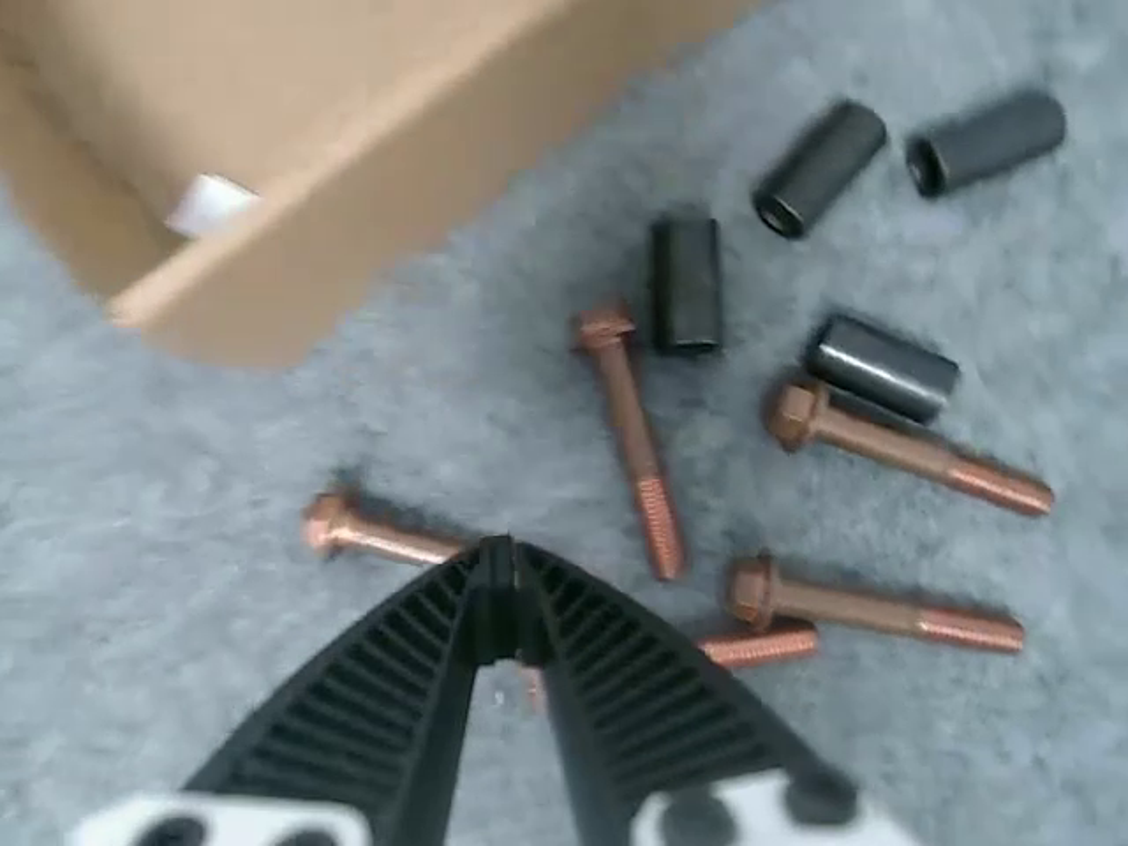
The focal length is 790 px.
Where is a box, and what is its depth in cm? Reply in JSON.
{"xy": [371, 122], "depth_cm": 16.0}
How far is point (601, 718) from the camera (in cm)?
9.0
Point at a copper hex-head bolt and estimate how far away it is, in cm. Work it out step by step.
Location: (762, 594)
Endpoints: (732, 583), (995, 651)
Size in pixels = sqrt((995 - 732)^2 + (651 - 583)^2) = 272 px
Real size ≈ 6.9 cm
Depth = focal length * real size / size in pixels = 790 * 6.9 / 272 = 20.0 cm
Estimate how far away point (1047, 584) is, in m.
0.209
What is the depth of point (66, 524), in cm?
22.5
